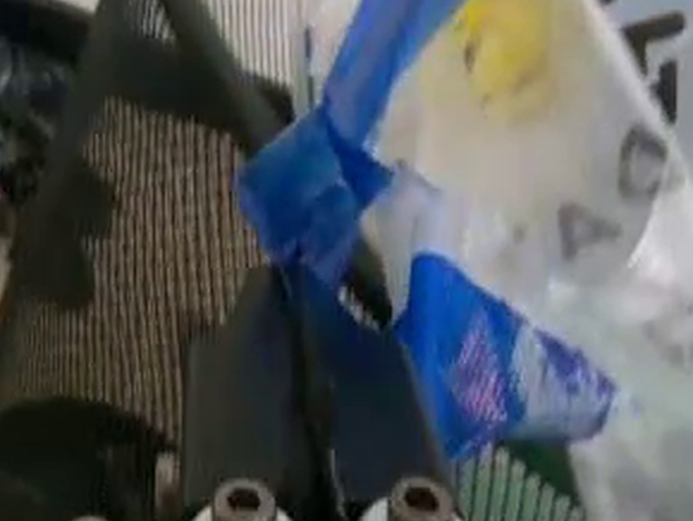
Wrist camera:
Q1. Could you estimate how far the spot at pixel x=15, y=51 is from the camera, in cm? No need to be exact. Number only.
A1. 54

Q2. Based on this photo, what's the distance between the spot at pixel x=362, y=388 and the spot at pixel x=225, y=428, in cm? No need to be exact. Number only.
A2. 2

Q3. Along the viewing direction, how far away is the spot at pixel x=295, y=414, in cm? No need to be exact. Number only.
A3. 11

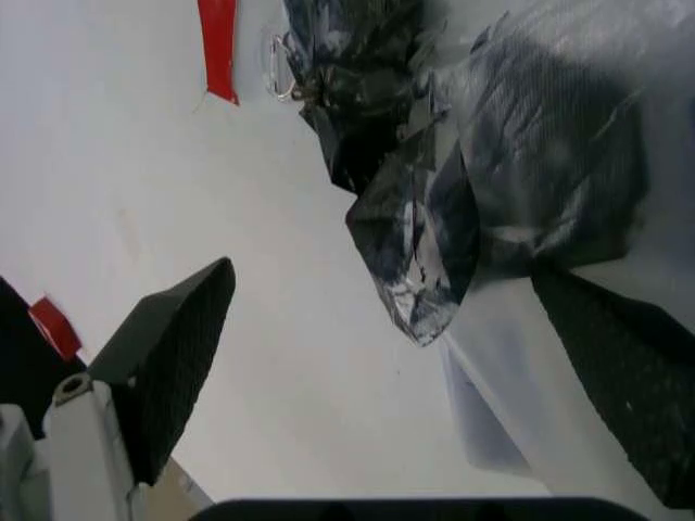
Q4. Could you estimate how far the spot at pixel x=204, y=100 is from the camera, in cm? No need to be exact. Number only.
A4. 23

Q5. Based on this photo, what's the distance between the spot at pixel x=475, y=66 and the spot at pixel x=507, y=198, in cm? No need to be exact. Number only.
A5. 3

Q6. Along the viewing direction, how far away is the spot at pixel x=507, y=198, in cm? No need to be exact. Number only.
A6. 11

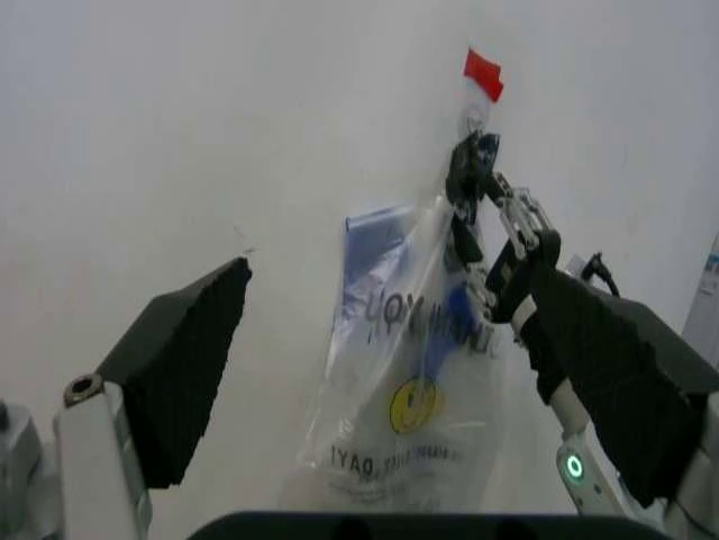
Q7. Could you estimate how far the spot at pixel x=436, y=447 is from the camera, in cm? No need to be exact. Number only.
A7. 53

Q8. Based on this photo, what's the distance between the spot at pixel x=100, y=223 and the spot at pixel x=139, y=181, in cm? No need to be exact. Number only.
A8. 5

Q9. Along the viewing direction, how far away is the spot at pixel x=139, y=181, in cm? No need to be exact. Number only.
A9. 38

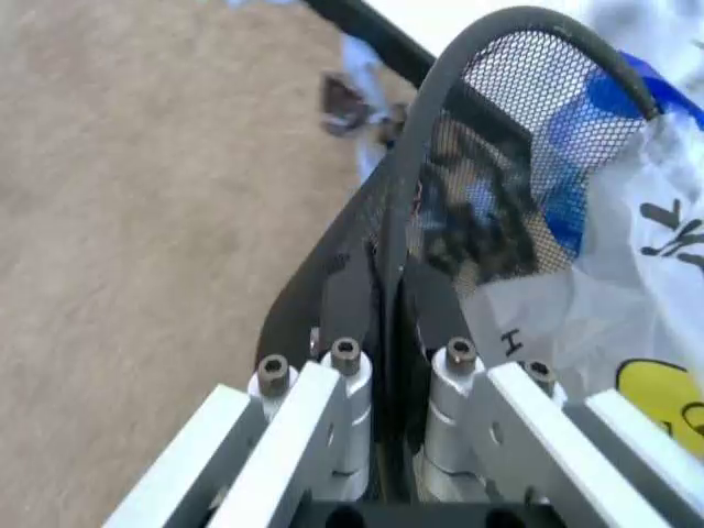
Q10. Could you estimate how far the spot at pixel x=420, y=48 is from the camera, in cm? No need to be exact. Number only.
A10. 45

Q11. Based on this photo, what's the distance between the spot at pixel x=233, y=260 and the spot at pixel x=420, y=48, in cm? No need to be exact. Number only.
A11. 30

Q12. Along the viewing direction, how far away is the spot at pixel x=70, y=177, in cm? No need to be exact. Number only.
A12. 36

